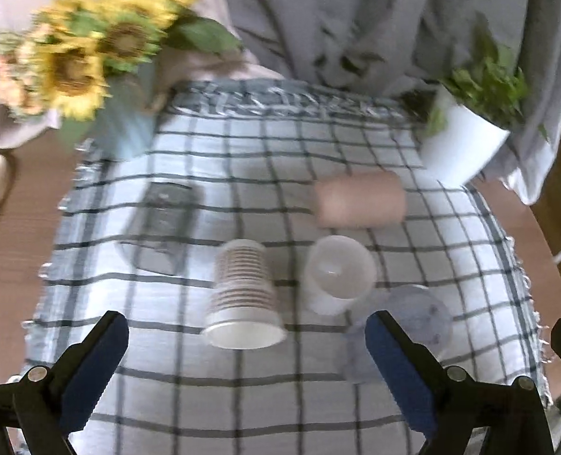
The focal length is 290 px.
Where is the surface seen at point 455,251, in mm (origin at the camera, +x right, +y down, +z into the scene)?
(270, 35, 384)

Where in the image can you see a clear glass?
(163, 225)

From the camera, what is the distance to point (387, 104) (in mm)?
531

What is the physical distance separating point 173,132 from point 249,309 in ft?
1.166

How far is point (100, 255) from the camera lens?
1.008 feet

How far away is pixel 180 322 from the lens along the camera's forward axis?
282 mm

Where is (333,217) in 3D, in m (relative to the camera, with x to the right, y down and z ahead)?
(0.064, -0.012, 0.342)

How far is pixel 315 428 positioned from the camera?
0.235 m

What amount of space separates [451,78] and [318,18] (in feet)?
0.751

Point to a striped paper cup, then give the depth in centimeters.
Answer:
(243, 293), 24.4 centimeters

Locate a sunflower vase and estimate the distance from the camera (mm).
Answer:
(94, 66), 198 mm

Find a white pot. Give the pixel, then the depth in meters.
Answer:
(466,132), 0.367 meters

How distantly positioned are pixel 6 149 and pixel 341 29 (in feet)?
2.392

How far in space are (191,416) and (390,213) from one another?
1.048 ft

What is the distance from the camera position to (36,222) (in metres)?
0.323

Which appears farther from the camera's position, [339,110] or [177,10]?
[339,110]

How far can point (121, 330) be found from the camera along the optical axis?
0.092 m

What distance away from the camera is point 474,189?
470mm

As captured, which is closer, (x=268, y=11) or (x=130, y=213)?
(x=130, y=213)

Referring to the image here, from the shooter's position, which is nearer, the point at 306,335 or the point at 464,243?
the point at 306,335

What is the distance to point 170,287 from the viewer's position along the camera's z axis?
0.302m

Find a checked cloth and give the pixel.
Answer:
(250, 420)

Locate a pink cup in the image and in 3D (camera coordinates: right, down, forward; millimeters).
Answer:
[360, 200], at (96, -32, 337)
